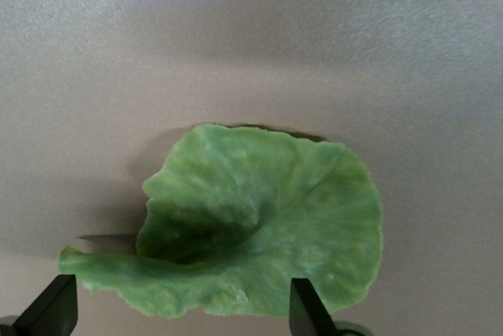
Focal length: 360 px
What distance is the leaf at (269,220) from the camera at? (in centimetres)
16.9 centimeters
The leaf right of the gripper? True or false?
true
From the camera's perspective on the wrist, up or down to point at the leaf?
up
